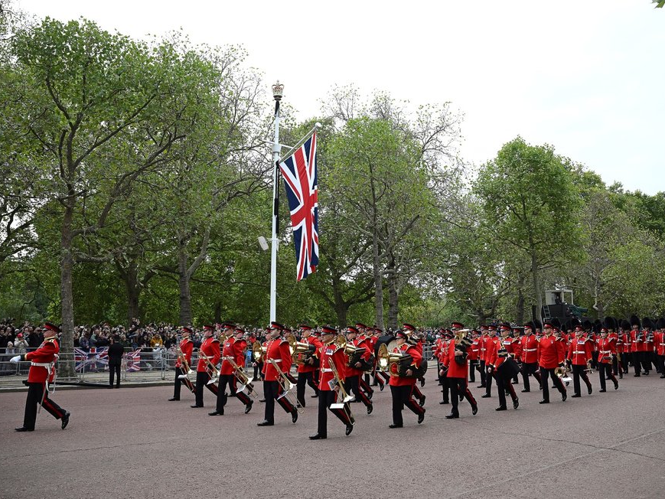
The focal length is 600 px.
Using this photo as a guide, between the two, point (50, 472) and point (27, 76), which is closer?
point (50, 472)

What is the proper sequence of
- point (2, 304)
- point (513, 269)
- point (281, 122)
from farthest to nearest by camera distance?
point (2, 304), point (513, 269), point (281, 122)

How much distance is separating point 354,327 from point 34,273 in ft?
83.3

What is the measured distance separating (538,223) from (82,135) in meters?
27.5

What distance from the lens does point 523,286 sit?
144 ft

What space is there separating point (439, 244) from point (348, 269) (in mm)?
6934

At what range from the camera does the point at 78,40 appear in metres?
19.7

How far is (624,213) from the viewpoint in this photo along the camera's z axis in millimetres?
58116

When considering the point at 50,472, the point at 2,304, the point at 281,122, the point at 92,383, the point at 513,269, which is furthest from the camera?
the point at 2,304

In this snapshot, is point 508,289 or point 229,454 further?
point 508,289

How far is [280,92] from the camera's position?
1921 centimetres

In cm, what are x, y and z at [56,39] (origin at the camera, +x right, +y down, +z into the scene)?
(-894, -680, 1942)

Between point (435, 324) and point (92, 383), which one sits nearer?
point (92, 383)

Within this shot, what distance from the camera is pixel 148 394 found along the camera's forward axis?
58.8 ft

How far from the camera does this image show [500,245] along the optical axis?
40255 millimetres

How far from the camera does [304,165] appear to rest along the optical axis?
56.5ft

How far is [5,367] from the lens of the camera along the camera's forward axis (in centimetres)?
1911

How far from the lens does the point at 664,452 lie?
26.9 ft

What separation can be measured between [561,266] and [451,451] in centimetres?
3477

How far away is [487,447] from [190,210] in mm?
17834

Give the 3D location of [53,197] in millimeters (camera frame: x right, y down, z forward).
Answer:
(-9871, -1832, 21276)

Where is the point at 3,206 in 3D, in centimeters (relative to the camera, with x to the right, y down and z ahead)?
(-1691, -222, 3089)

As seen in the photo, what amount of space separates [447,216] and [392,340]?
25735mm
